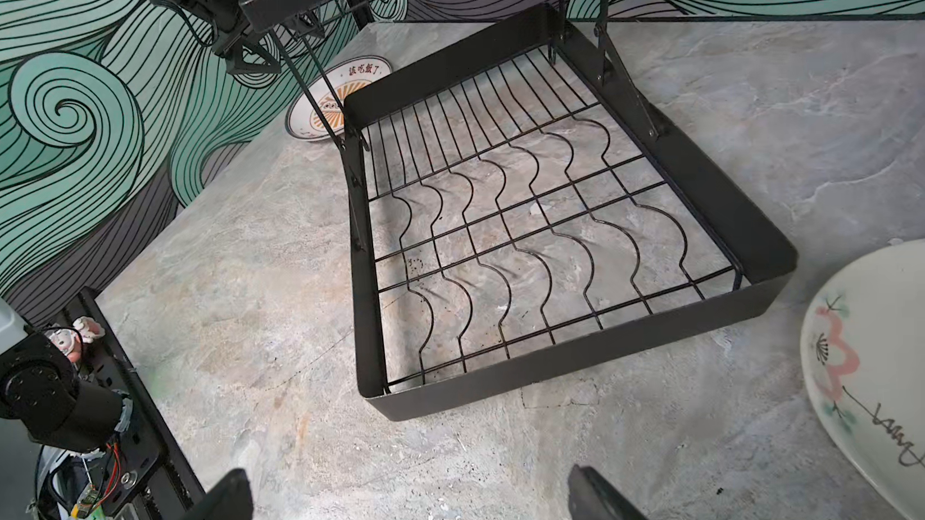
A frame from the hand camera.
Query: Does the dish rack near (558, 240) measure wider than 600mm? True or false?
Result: False.
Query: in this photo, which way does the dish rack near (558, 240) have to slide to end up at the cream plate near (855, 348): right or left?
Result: Right.
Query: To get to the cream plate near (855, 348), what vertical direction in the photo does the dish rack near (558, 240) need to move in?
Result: Down.
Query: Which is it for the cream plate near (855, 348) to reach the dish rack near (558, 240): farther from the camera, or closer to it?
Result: Farther.
